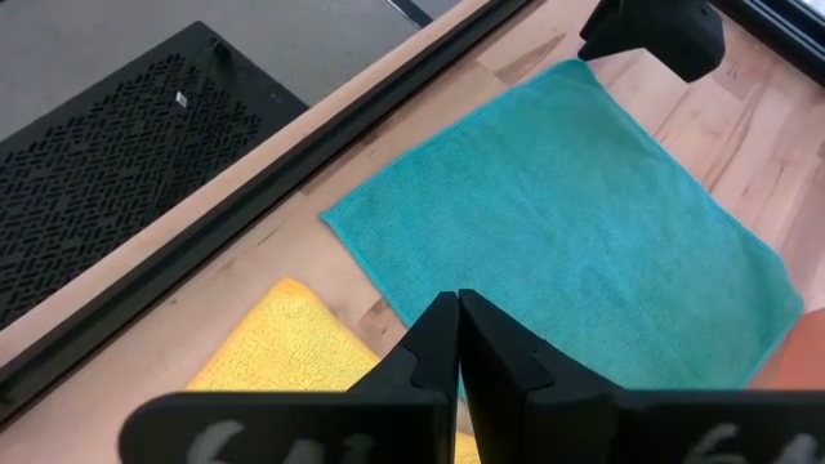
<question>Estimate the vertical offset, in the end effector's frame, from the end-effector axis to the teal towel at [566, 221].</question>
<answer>Shift 4.6 centimetres down.</answer>
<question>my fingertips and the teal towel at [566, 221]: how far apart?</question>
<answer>Around 24.9 centimetres, I'd say.</answer>
